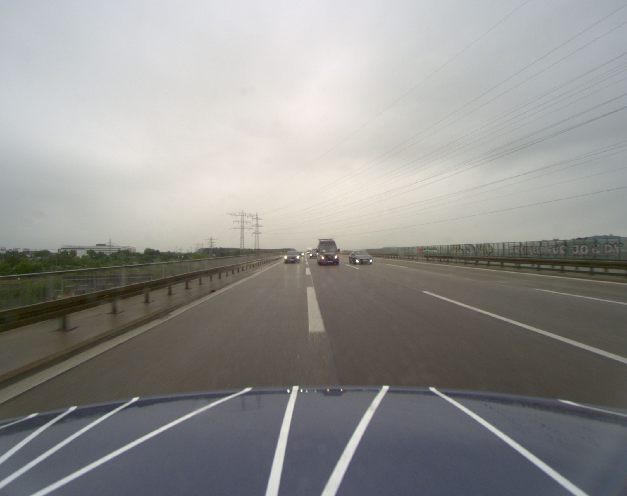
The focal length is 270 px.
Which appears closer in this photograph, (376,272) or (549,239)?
(376,272)

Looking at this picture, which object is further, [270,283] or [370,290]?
[270,283]

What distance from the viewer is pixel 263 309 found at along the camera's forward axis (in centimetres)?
757

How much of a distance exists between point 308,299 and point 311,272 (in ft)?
33.5

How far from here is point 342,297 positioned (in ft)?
29.9

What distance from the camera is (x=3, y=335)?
11.4 feet

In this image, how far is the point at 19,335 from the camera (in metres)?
3.62

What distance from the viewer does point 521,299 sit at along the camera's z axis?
8.33 metres

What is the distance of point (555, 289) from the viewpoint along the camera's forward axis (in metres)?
10.0

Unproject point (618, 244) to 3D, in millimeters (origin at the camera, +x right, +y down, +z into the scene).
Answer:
(31860, -356, 30202)

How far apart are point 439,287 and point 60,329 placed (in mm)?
11722

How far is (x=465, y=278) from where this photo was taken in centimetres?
1348

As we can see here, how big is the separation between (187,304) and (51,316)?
400cm

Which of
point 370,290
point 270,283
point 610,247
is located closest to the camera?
point 370,290

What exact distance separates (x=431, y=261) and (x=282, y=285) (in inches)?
769

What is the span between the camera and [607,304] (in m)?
7.47

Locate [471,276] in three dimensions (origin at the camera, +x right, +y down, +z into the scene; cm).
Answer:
(823, 150, 1451)

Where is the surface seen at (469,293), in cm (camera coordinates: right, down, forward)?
(528, 155, 942)

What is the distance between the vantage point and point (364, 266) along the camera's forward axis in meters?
23.3

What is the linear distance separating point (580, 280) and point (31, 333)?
17925 mm

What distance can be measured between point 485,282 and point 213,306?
444 inches

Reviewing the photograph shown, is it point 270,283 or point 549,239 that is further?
point 549,239

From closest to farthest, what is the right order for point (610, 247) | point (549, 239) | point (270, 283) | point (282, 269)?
point (270, 283) < point (282, 269) < point (610, 247) < point (549, 239)
